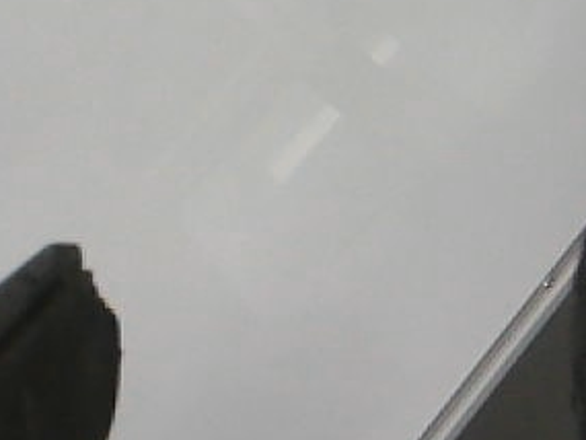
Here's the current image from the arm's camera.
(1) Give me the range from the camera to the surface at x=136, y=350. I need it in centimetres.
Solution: 36.6
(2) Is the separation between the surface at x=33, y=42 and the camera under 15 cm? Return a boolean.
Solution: false
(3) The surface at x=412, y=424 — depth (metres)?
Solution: 0.448
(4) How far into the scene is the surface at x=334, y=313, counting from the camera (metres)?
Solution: 0.403
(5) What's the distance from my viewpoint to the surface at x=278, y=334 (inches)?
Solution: 15.5
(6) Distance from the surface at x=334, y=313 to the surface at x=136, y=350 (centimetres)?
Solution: 8.0
